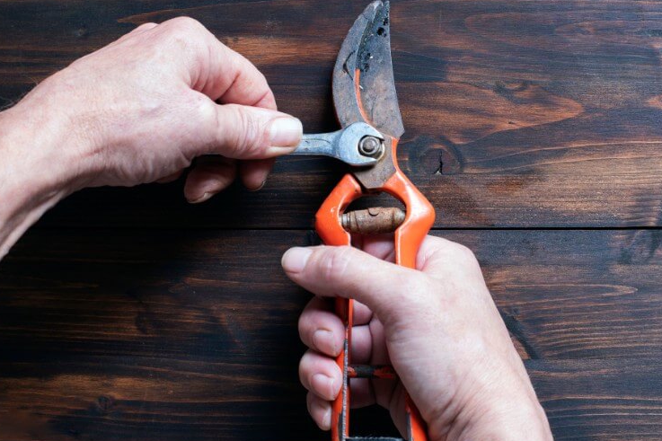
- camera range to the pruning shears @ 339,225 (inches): 16.9
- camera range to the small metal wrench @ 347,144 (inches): 17.1
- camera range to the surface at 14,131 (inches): 15.8
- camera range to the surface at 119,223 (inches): 18.9
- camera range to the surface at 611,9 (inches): 19.0
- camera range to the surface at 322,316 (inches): 17.2
